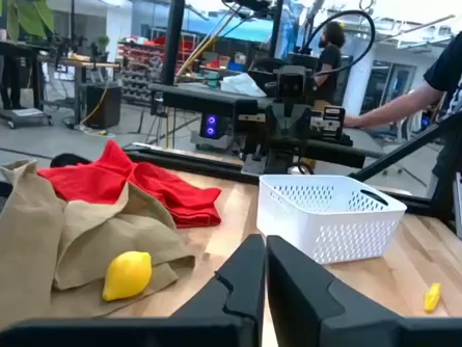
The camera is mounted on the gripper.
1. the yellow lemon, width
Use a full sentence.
The estimated width of the yellow lemon is 44 mm.
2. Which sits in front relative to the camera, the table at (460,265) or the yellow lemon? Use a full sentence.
Looking at the table and the yellow lemon, the camera sits closer to the yellow lemon.
